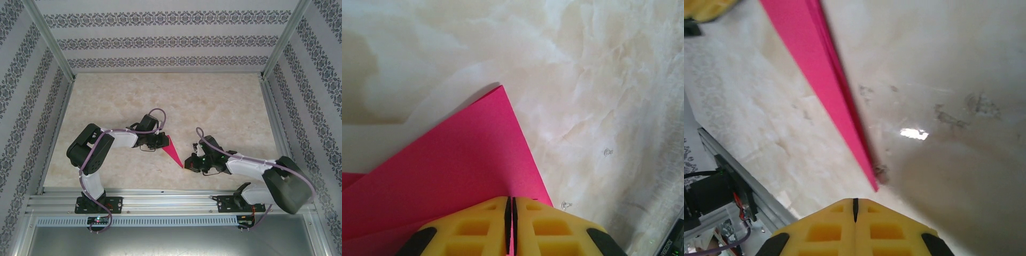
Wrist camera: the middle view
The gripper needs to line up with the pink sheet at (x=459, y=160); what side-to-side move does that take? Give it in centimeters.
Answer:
1.8 centimeters left.
